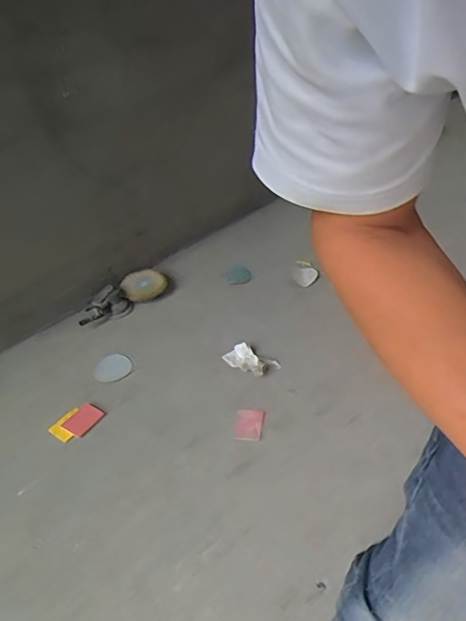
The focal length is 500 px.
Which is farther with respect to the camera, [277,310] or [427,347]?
[277,310]

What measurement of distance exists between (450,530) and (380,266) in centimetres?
31.0

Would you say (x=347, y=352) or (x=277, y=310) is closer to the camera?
(x=347, y=352)

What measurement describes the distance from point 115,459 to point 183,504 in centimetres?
23.7

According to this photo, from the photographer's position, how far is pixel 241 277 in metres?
1.88

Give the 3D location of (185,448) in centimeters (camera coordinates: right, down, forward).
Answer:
(-12.2, 35.6, 128.1)

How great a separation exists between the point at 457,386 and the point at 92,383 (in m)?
1.26

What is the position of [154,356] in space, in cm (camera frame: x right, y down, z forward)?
(-24.5, 14.5, 154.5)

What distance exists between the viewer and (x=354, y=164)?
11.31 inches

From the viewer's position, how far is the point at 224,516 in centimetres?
113.1

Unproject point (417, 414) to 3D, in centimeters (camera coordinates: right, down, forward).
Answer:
(47.0, 26.5, 126.2)

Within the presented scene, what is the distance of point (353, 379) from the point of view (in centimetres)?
140.7

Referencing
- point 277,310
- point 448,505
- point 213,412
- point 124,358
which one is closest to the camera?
point 448,505

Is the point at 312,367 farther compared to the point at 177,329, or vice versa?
the point at 177,329

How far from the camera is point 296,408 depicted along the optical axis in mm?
1366

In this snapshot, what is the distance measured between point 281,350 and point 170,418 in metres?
0.42

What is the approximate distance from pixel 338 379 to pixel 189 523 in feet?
1.88

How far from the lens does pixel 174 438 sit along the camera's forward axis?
1.31m

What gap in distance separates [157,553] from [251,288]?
3.297 feet

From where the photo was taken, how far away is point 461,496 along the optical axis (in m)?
0.47

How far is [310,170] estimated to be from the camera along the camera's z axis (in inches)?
12.39

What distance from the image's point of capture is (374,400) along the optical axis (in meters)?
1.33

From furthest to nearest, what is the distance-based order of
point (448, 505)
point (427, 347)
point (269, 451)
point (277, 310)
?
point (277, 310), point (269, 451), point (448, 505), point (427, 347)
